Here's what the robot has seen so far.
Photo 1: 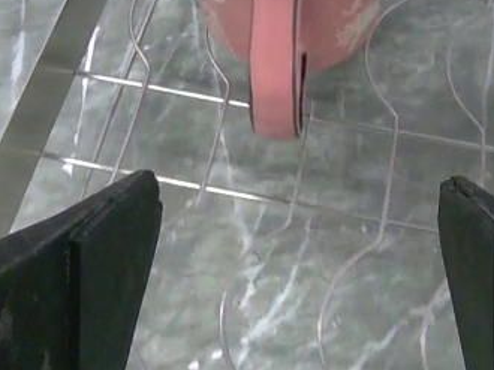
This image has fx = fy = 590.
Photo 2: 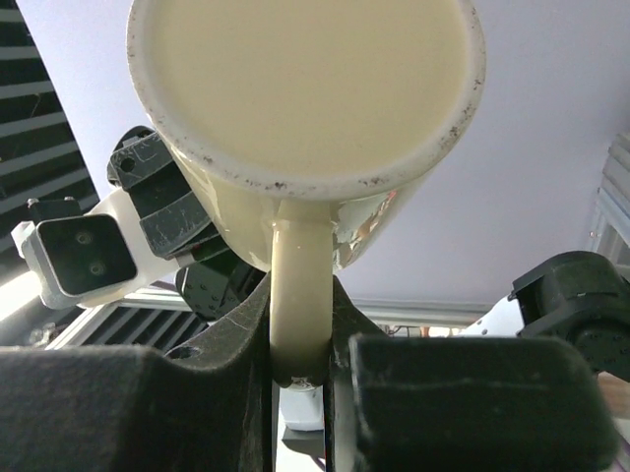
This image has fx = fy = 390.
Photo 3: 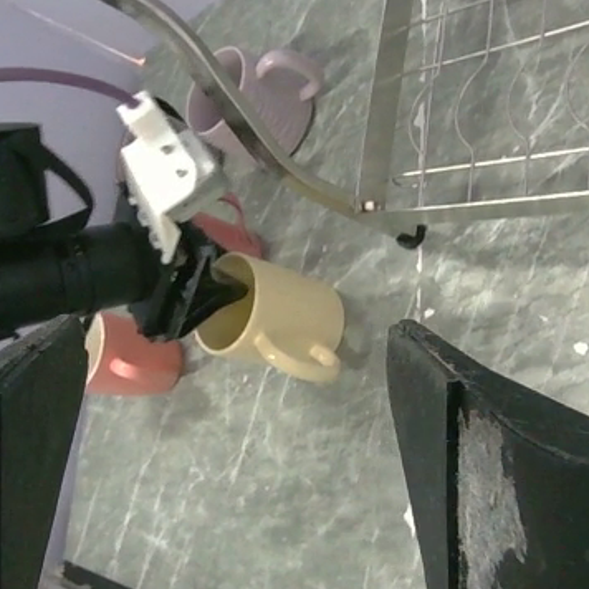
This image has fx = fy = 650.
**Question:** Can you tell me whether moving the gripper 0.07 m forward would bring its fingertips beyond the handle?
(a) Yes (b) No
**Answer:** b

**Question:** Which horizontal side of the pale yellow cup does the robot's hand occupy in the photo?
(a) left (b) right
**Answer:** a

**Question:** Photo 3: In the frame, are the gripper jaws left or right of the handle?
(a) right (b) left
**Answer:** b

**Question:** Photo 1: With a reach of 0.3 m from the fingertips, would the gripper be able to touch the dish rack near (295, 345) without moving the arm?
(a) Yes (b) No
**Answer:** a

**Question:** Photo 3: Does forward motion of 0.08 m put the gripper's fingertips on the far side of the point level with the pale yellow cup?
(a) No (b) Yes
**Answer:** a

